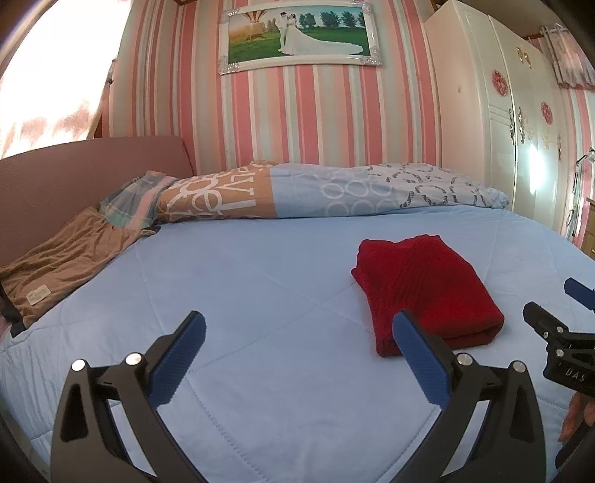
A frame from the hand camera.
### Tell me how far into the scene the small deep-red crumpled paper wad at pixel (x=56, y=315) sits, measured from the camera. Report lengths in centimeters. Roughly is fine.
I'd need a view that shows the small deep-red crumpled paper wad, and this one doesn't.

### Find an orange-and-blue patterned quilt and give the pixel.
(x=231, y=195)

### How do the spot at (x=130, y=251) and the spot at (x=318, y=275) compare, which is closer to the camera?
the spot at (x=318, y=275)

